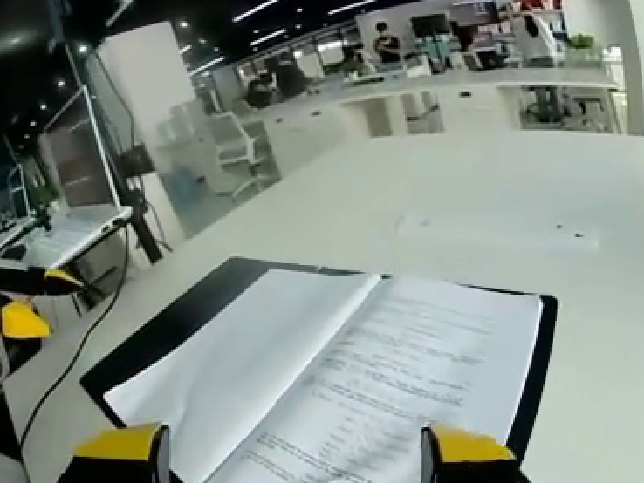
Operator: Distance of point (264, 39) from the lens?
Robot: 486 centimeters
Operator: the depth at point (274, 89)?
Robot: 464 centimeters
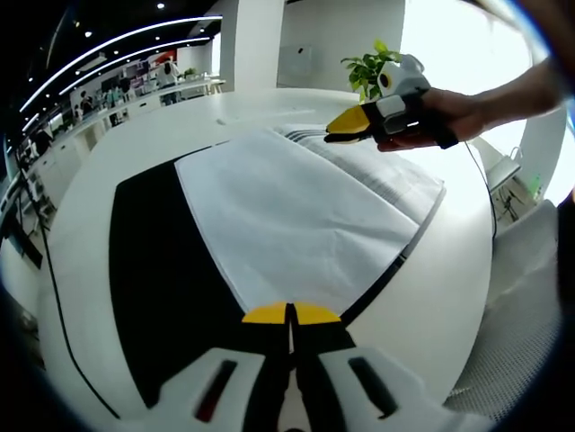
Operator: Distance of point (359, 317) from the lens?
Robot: 12 centimeters
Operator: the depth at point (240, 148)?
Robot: 28 centimeters
